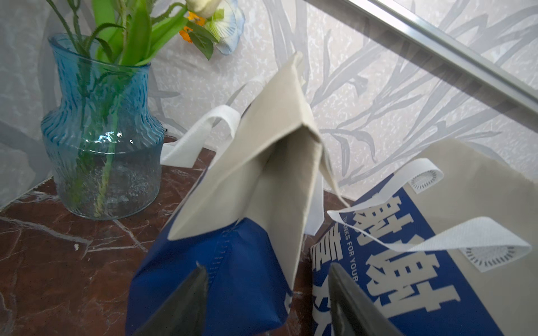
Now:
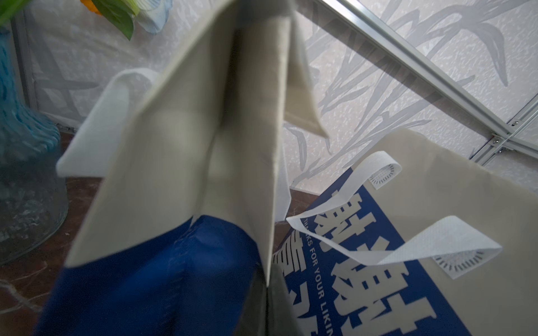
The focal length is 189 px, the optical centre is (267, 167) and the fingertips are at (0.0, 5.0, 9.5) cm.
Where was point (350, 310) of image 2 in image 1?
[381, 292]
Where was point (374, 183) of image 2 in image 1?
[415, 188]
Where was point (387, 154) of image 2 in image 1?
[429, 161]
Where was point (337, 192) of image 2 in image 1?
[377, 193]
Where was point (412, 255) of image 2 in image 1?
[440, 246]
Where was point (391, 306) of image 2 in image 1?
[419, 290]
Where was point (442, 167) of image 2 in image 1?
[486, 175]
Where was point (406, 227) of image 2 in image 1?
[440, 227]
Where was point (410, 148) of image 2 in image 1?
[454, 156]
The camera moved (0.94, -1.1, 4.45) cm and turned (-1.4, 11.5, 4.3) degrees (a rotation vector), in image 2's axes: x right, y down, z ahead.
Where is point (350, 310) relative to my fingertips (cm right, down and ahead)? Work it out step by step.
In image 1: (381, 292)
Lens distortion: small
With the camera's turn undone = (381, 292) rotated by (1.4, -11.5, -4.3) degrees = (341, 268)
Disparity in y = 268 - 310 = -42 px
Pixels from centre = 268 - 167 = 101 px
Depth = (focal length · move down - pixels from centre · move ahead) / disparity = (189 · (-1.1) - 101 · 4.45) / (-42) = (-207.9 - 449.45) / (-42) = -657.35 / (-42) = 15.7 cm
Right of the camera ≈ 6.9 cm
Down from the camera ≈ 11.2 cm
Offset = (right, down, depth) - fingertips = (6.9, 11.2, 15.7) - (0.0, 5.0, 9.5) = (6.9, 6.2, 6.2) cm
Would the fingertips close on that exact spot? no
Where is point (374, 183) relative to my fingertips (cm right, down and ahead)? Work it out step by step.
In image 1: (415, 188)
Lens distortion: small
With the camera's turn undone = (415, 188) rotated by (1.4, -11.5, -4.3) degrees = (362, 173)
Disparity in x = 362 - 374 = -12 px
Pixels from centre = 362 - 267 = 95 px
Depth = (focal length · move right - pixels from centre · move ahead) / disparity = (189 · 0.94 - 95 · 4.45) / (-12) = (177.66 - 422.75) / (-12) = -245.09 / (-12) = 20.4 cm
Right of the camera = (x - centre x) · depth / focal length = (374 - 267) · 20.4 / 189 = 11.5 cm
Down from the camera = (y - centre y) · depth / focal length = (183 - 167) · 20.4 / 189 = 1.7 cm
Offset = (right, down, depth) - fingertips = (11.5, 1.7, 20.4) - (0.0, 5.0, 9.5) = (11.5, -3.3, 10.9) cm
Would the fingertips close on that exact spot? no
